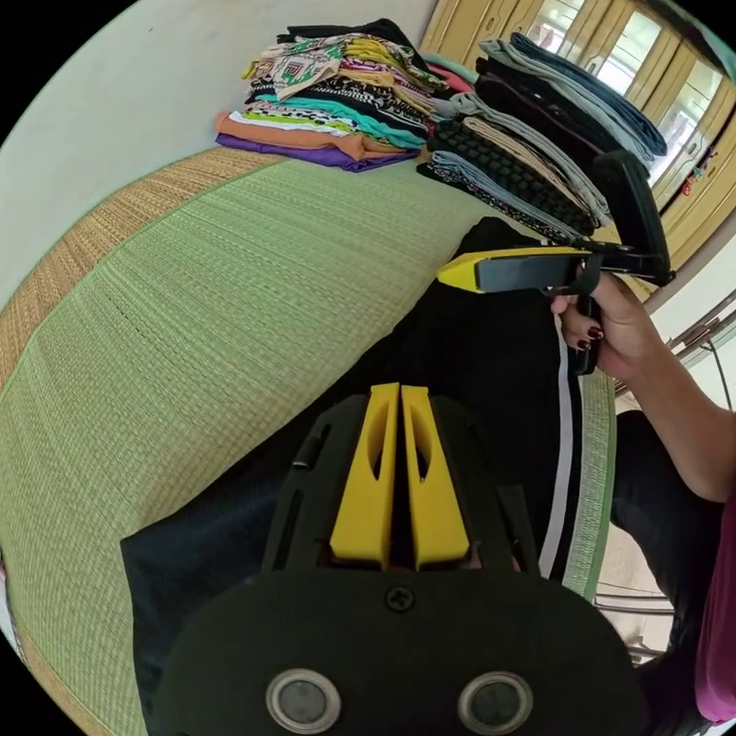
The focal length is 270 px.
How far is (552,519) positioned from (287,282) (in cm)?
39.9

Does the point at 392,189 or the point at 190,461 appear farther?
the point at 392,189

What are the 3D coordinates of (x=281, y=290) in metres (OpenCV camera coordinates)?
(-0.106, -0.095, 0.316)

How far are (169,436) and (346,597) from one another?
0.800 ft

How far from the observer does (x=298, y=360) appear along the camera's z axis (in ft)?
0.889

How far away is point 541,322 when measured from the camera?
1.093 feet

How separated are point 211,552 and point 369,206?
551 millimetres

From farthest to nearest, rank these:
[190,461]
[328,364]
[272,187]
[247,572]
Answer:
[272,187] → [328,364] → [190,461] → [247,572]

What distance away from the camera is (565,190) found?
471 mm

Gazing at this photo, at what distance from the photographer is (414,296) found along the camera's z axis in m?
0.346

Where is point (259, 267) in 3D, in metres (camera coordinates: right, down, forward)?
(-0.144, -0.134, 0.332)

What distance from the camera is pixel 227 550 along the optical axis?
150 millimetres

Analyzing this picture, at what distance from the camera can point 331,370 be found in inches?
10.66

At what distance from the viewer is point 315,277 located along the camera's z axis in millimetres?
336

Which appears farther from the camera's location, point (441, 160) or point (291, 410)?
point (441, 160)

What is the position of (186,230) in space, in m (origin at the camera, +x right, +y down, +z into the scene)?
(-0.301, -0.230, 0.360)

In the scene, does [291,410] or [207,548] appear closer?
[207,548]

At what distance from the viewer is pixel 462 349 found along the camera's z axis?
29.2 centimetres

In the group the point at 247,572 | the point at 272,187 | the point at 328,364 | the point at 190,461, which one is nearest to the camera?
the point at 247,572

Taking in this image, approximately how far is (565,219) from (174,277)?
812mm

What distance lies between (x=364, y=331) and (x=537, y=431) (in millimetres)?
222

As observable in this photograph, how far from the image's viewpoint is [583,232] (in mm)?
500

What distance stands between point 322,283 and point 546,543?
382 mm
